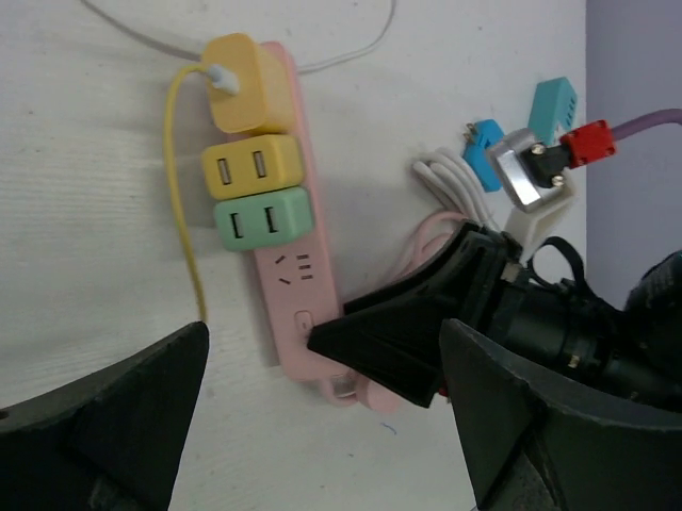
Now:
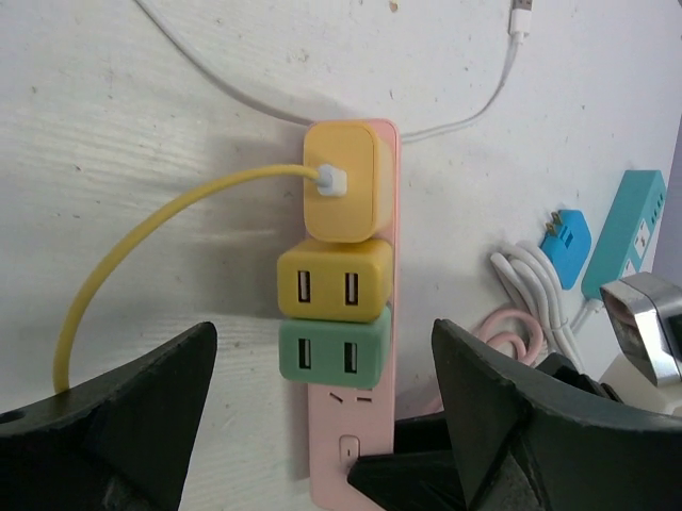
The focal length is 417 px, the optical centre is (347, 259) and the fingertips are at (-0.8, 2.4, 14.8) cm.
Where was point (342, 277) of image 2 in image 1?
[250, 156]
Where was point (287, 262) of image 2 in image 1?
[207, 155]
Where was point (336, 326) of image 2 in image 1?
[255, 198]
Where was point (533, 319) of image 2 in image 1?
[464, 216]
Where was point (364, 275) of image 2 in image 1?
[266, 150]
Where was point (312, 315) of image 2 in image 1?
[236, 194]
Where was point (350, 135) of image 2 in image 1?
[233, 44]
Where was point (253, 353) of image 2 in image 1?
[210, 257]
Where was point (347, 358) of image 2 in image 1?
[269, 221]
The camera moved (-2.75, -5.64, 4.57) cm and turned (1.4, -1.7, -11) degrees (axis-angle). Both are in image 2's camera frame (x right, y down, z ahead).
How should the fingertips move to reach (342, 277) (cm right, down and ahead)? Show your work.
Same point in image 1: (250, 156)
Lens distortion: small
Without the rotation = (250, 156) rotated by (-1.4, 1.7, 11) degrees = (284, 152)
Disparity in y = 152 - 277 = -125 px
Pixels from centre = 152 - 259 = -107 px
Depth = (focal length · move down - pixels from centre · move ahead) / disparity = (417 · (-5.64) - (-107) · 4.57) / (-125) = (-2351.88 - (-488.99)) / (-125) = -1862.89 / (-125) = 14.9 cm
Right of the camera = (x - centre x) · depth / focal length = (342 - 347) · 14.9 / 417 = -0.2 cm
Down from the camera = (y - centre y) · depth / focal length = (277 - 259) · 14.9 / 417 = 0.6 cm
Offset = (right, down, depth) - fingertips = (-0.2, 0.6, 14.9) - (-0.8, 2.4, 14.8) = (0.6, -1.8, 0.1) cm
Would the fingertips close on that exact spot? maybe
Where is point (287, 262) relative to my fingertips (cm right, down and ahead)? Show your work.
Same point in image 1: (207, 155)
Lens distortion: small
Without the rotation = (207, 155) rotated by (-1.4, 1.7, 11) degrees = (242, 143)
Disparity in y = 143 - 262 = -119 px
Pixels from centre = 143 - 259 = -116 px
Depth = (focal length · move down - pixels from centre · move ahead) / disparity = (417 · (-5.64) - (-116) · 4.57) / (-119) = (-2351.88 - (-530.12)) / (-119) = -1821.76 / (-119) = 15.3 cm
Right of the camera = (x - centre x) · depth / focal length = (287 - 347) · 15.3 / 417 = -2.2 cm
Down from the camera = (y - centre y) · depth / focal length = (262 - 259) · 15.3 / 417 = 0.1 cm
Offset = (right, down, depth) - fingertips = (-2.2, 0.1, 15.3) - (-0.8, 2.4, 14.8) = (-1.4, -2.3, 0.5) cm
Would the fingertips close on that exact spot? no
